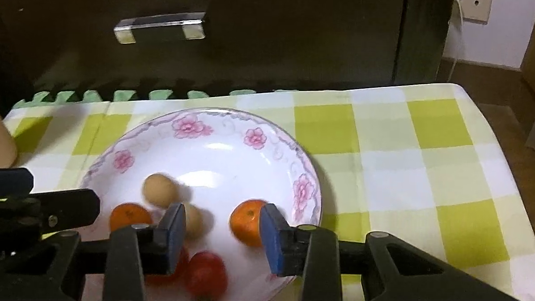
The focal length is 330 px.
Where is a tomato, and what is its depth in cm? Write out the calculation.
Location: (207, 280)
Edges: (185, 277), (227, 277)
Apparent span = 227 - 185 = 42 px
Real span ≈ 2.5 cm
Distance = focal length * real span / apparent span = 330 * 2.5 / 42 = 19.6 cm
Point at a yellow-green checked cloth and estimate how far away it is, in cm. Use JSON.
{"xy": [410, 163], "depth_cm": 24.3}
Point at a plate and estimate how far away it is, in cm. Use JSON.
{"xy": [224, 157], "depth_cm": 27.3}
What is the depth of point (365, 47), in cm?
27.9
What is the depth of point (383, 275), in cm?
6.5
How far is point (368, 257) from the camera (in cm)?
7.9
